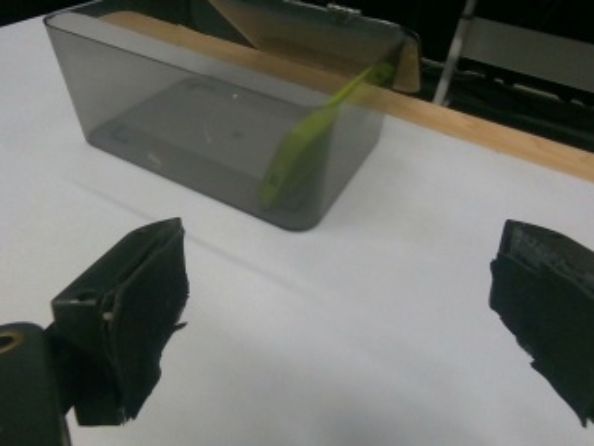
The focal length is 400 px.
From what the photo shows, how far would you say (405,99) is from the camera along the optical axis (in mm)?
477

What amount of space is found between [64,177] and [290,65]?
241 mm

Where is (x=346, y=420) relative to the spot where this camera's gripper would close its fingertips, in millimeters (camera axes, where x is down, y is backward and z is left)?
(91, -86, -15)

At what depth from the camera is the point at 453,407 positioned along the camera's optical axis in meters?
0.207

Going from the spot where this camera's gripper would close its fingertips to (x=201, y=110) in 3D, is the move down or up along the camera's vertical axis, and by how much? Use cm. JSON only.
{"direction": "up", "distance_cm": 7.8}

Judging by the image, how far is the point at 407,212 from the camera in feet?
1.024

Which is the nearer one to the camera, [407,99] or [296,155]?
[296,155]

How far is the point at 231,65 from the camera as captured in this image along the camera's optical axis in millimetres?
443

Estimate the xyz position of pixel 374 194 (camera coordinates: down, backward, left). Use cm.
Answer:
(-2.3, -32.5, -6.2)

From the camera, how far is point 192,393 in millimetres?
203

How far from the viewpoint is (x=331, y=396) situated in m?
0.207

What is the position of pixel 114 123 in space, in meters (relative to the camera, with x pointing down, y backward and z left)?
(-0.076, -0.308, 0.140)

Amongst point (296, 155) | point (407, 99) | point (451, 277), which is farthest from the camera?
point (407, 99)

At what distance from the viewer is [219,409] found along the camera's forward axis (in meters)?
0.198

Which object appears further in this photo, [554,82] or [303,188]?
[554,82]

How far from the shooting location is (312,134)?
236mm

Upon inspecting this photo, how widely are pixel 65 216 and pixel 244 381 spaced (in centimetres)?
17.8

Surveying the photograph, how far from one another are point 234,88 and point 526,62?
1601 millimetres

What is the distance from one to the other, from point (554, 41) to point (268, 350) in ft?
5.410

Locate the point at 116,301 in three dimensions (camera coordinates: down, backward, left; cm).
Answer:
(1.3, -6.5, 2.9)

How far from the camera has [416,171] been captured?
1.153ft

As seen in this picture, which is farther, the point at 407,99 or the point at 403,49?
the point at 407,99

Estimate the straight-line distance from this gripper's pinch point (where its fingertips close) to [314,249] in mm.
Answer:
166

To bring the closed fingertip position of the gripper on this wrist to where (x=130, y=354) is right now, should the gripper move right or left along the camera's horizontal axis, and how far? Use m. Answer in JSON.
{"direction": "left", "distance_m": 0.038}

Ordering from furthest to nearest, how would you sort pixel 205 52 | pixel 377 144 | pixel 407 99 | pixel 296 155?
pixel 407 99 > pixel 205 52 > pixel 377 144 > pixel 296 155

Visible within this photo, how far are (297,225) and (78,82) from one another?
196 millimetres

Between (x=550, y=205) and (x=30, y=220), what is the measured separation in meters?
0.399
